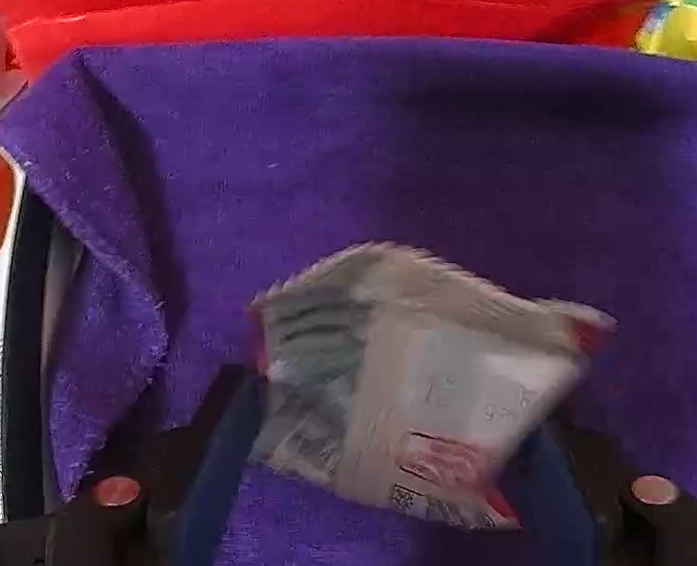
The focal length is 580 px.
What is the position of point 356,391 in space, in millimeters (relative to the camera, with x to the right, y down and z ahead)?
(1, 20, 104)

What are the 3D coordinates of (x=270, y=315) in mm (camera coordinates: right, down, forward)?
(-14, 6, 105)

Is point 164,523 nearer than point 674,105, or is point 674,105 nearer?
point 164,523

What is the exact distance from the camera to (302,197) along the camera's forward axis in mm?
177

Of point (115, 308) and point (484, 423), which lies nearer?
point (484, 423)

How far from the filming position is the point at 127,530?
2.79 inches

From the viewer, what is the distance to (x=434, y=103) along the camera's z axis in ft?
0.594

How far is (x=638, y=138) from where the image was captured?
7.72 inches

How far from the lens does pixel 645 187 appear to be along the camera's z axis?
19.2cm

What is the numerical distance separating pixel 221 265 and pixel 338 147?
0.053 meters

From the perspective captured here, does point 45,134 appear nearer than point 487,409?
No

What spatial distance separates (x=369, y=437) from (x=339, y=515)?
0.051 m

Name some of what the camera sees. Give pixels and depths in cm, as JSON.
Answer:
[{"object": "purple towel", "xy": [443, 161], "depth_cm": 18.5}]

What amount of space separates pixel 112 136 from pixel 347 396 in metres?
0.107

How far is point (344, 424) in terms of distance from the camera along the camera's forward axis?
0.108 meters

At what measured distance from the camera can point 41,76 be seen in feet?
0.477

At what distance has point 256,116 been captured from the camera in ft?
0.567

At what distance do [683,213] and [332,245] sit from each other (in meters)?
0.132
